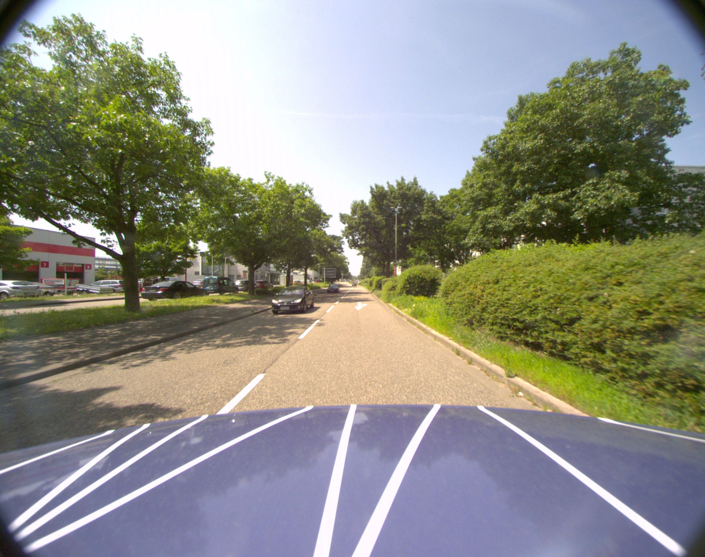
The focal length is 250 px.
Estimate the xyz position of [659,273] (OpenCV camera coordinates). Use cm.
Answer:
(370, -10, 300)

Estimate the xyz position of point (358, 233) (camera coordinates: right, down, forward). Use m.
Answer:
(0.57, -6.01, 31.01)

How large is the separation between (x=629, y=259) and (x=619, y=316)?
1.63m

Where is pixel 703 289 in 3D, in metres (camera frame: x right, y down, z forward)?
(3.31, 0.08, 2.34)

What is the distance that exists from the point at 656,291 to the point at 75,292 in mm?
31209

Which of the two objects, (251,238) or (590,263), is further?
(251,238)

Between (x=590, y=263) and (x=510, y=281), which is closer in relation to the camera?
(x=590, y=263)

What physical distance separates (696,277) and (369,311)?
37.3ft

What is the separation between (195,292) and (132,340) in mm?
12986

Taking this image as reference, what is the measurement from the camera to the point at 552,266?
495 cm

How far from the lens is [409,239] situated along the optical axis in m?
31.8

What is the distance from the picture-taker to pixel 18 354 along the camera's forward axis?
5.55 m

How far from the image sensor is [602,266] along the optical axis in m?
3.76

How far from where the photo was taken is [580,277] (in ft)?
12.5

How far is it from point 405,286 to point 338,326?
7.28 metres

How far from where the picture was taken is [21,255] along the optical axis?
1579 cm

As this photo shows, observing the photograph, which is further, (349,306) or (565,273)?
(349,306)

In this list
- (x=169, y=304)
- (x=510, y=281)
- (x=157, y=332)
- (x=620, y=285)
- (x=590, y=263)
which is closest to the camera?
(x=620, y=285)

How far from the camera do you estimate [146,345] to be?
6.58 m

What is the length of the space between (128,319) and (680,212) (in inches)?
1124

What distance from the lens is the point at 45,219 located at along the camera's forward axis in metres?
8.74

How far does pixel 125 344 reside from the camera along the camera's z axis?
21.5 feet

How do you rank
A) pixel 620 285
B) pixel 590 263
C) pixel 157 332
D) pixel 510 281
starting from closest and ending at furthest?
1. pixel 620 285
2. pixel 590 263
3. pixel 510 281
4. pixel 157 332
